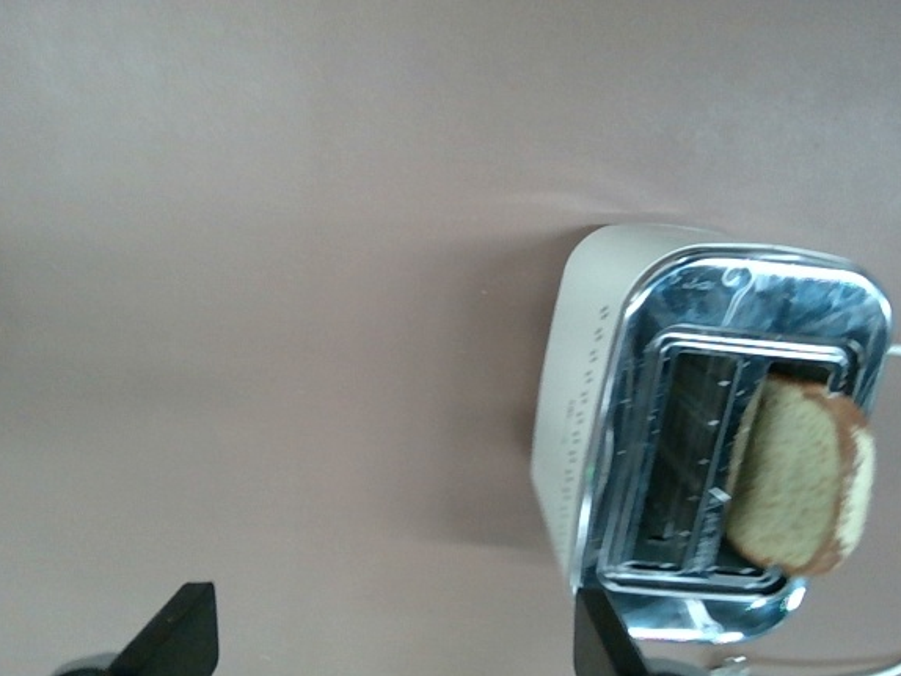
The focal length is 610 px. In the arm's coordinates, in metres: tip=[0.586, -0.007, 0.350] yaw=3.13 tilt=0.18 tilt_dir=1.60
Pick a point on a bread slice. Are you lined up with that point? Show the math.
Bread slice: at (802, 458)
Where the gripper would land: (421, 328)
Error right in the image ≈ 0.204 m
Error up in the image ≈ -0.030 m
Image right, in the arm's axes = (cos(yaw), sin(yaw)) = (cos(3.13), sin(3.13)) = (-1.000, 0.012)
Image up, in the arm's axes = (-sin(yaw), cos(yaw)) = (-0.012, -1.000)
Move = error right × image right + error up × image up = 0.204 × (-1.000, 0.012) + (-0.030) × (-0.012, -1.000) = (-0.204, 0.032) m
Goal = tip + move = (0.586, -0.007) + (-0.204, 0.032) = (0.382, 0.025) m
Length of the move = √((-0.204)² + 0.032²) = 0.206 m
Lined up (within 0.02 m)? 0.206 ≥ 0.02, so no
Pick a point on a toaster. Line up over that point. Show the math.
Toaster: at (674, 317)
Where the gripper would land: (421, 328)
Error right in the image ≈ 0.135 m
Error up in the image ≈ 0.043 m
Image right, in the arm's axes = (cos(yaw), sin(yaw)) = (cos(3.13), sin(3.13)) = (-1.000, 0.012)
Image up, in the arm's axes = (-sin(yaw), cos(yaw)) = (-0.012, -1.000)
Move = error right × image right + error up × image up = 0.135 × (-1.000, 0.012) + 0.043 × (-0.012, -1.000) = (-0.136, -0.041) m
Goal = tip + move = (0.586, -0.007) + (-0.136, -0.041) = (0.450, -0.048) m
Length of the move = √((-0.136)² + (-0.041)²) = 0.142 m
Lined up to begin with (within 0.02 m)? 0.142 ≥ 0.02, so no
